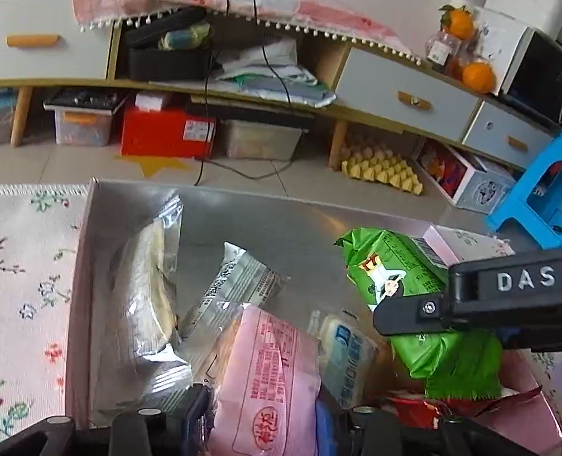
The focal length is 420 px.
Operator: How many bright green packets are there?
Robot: There is one bright green packet.
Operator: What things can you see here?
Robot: Wrapped snacks, an open box, a flowered cloth, a low cabinet, an egg tray, orange fruits and a blue stool
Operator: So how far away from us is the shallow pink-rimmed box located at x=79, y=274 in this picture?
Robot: 16.1 cm
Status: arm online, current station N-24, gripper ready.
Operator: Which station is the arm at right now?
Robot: The arm is at station N-24.
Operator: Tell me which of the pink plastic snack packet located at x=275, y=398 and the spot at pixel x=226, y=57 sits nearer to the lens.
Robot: The pink plastic snack packet located at x=275, y=398
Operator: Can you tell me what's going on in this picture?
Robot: A gripper is reaching into a shallow box of packaged snacks on a flowered cloth, with a low cabinet in the background.
